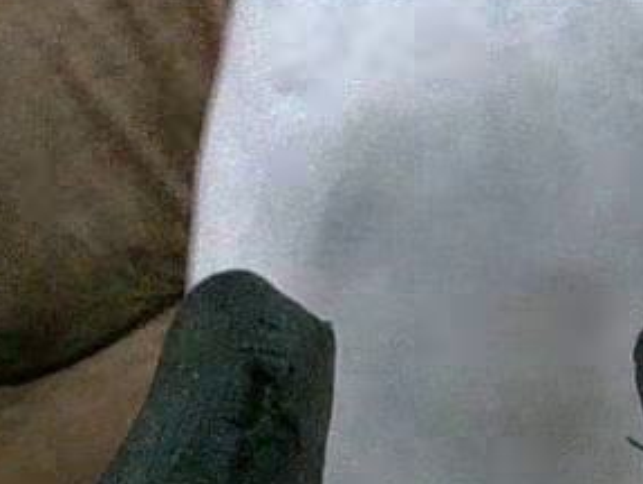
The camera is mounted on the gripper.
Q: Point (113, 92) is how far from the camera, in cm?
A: 62.7 cm
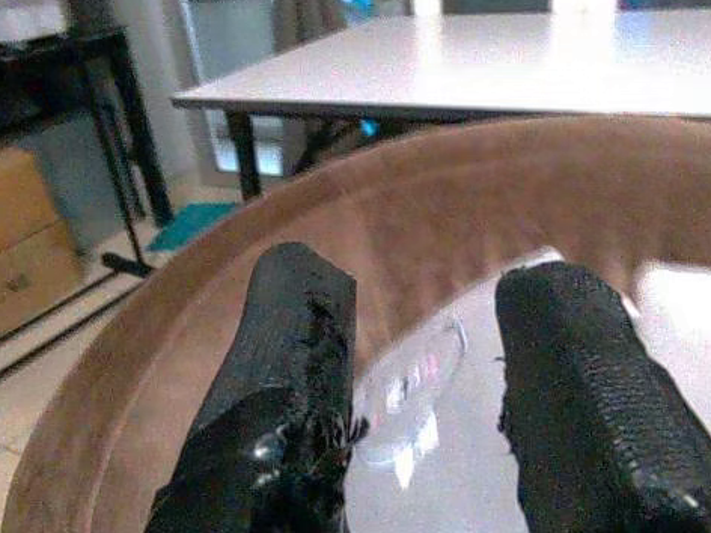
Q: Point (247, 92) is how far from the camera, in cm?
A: 80.5 cm
